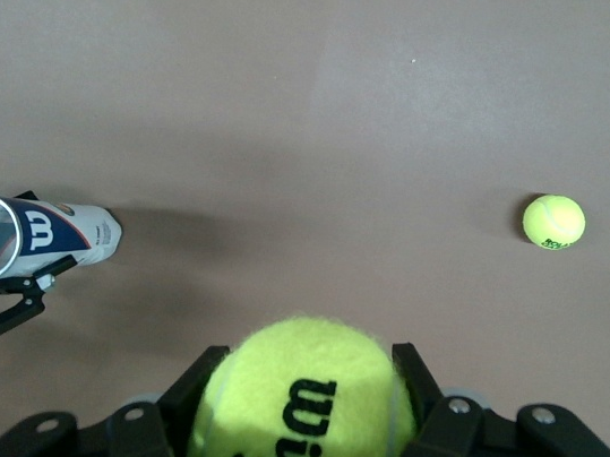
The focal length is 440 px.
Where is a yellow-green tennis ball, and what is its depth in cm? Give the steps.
Position in the image: (555, 223)
Edge pixels: (553, 196), (553, 249)
Span in the image = 249 - 196 = 53 px
True span: about 6.4 cm
Distance from the camera = focal length * true span / span in the image = 440 * 6.4 / 53 = 53.1 cm
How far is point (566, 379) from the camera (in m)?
0.607
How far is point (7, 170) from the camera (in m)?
0.566
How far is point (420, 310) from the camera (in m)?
0.592
